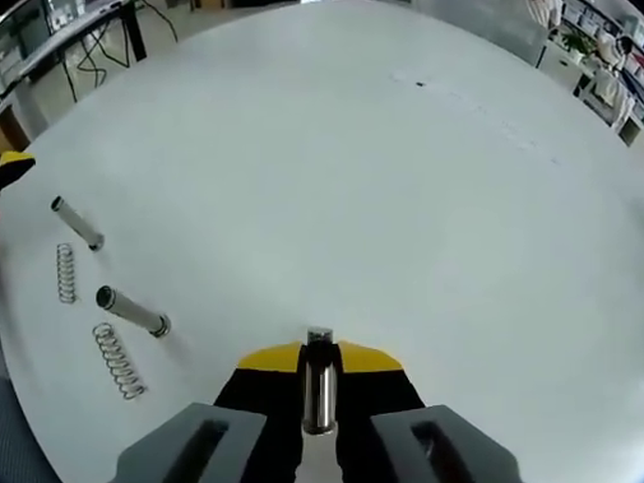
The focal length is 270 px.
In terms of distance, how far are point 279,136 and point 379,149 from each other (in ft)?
0.307

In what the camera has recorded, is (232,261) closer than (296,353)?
No

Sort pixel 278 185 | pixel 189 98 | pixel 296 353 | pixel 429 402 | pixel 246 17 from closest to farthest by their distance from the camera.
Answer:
pixel 296 353 → pixel 429 402 → pixel 278 185 → pixel 189 98 → pixel 246 17

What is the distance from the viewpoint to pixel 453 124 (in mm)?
272

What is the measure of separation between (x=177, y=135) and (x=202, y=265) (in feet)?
0.526

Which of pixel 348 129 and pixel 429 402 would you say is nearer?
pixel 429 402

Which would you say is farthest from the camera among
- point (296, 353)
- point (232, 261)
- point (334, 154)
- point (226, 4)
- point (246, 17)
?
point (226, 4)

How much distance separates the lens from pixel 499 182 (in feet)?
0.746

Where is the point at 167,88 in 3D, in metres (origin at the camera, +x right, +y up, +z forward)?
(-0.220, 0.218, 0.296)

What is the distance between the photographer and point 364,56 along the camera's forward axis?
35.9 cm

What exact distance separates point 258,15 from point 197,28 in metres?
3.214

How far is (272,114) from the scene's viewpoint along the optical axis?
10.14 inches

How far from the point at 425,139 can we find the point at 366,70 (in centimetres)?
16.5

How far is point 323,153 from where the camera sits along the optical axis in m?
0.228

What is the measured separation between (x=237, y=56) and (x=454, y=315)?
45.0 cm

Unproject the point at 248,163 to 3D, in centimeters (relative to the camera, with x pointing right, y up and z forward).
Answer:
(-6.3, 6.6, 21.9)

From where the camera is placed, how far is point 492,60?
46.9 centimetres

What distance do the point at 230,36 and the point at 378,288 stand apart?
1.810 feet

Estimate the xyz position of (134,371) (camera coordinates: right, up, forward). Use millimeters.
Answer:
(-118, -86, 128)

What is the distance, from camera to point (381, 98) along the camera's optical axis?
28.6 cm

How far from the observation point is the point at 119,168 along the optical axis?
0.214 metres

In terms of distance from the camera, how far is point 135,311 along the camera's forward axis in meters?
0.117

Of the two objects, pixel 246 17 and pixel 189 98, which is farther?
pixel 246 17
